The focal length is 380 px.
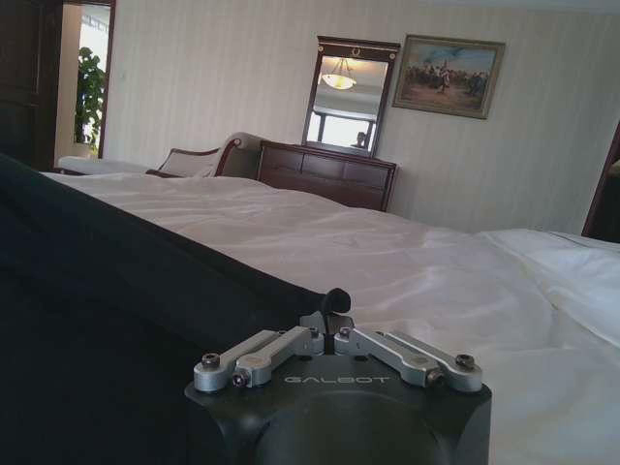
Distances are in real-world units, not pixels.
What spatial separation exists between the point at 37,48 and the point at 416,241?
5.044 metres

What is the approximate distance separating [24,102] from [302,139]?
3.224 meters

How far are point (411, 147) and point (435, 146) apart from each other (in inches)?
8.08

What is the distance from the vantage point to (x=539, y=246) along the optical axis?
0.999m

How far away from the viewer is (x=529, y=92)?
3.046 m

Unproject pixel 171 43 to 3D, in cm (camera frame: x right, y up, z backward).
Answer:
(-138.4, 200.1, -388.4)

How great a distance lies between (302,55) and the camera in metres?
3.520

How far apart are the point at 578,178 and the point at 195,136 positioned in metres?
3.522

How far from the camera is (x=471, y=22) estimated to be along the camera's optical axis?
3095 millimetres

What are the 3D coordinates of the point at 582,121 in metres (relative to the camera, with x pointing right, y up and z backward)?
(2.191, 0.910, -2.968)

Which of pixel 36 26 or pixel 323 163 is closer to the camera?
pixel 323 163

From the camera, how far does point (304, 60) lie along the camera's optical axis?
138.57 inches

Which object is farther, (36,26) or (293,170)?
(36,26)

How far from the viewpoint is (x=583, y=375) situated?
33.9 centimetres

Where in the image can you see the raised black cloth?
(146, 292)

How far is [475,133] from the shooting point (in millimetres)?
3200

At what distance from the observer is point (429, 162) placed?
3336 mm

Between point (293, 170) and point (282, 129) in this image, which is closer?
point (293, 170)
